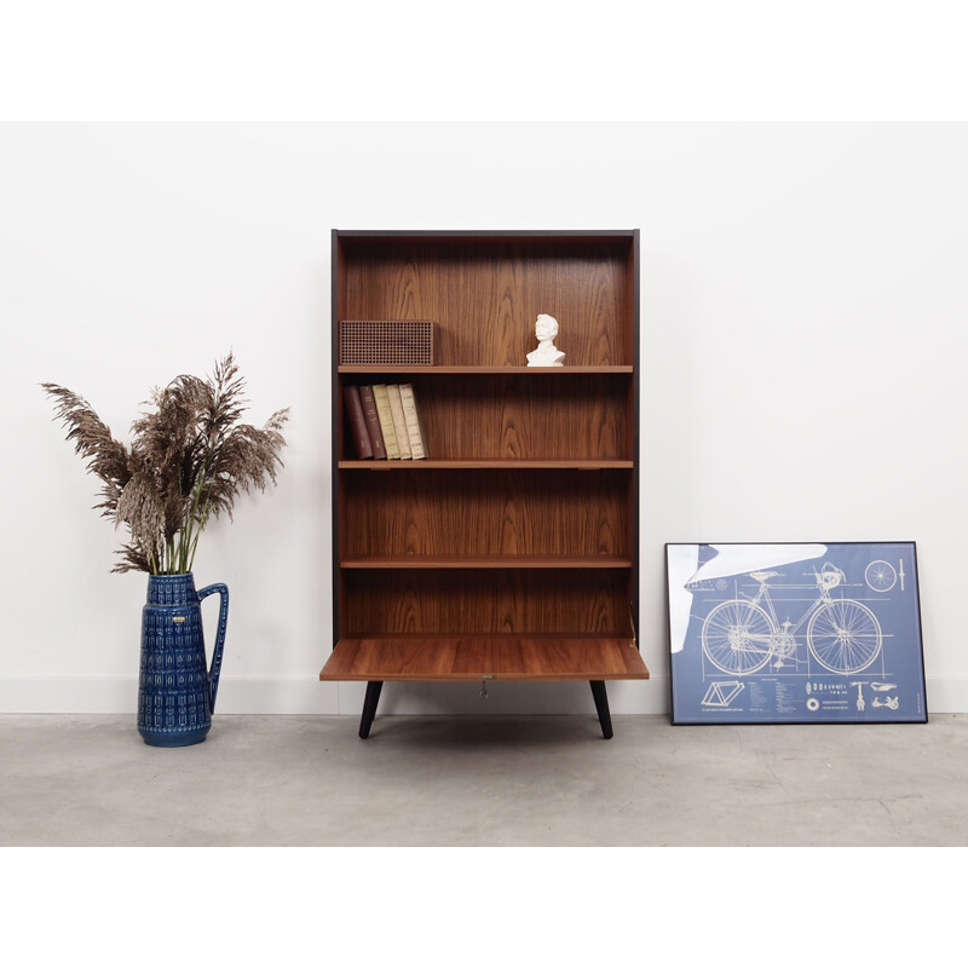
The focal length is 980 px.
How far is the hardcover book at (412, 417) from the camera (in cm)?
386.3
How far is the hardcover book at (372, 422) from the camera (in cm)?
384.0
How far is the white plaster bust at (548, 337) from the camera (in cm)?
389.6
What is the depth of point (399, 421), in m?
3.857
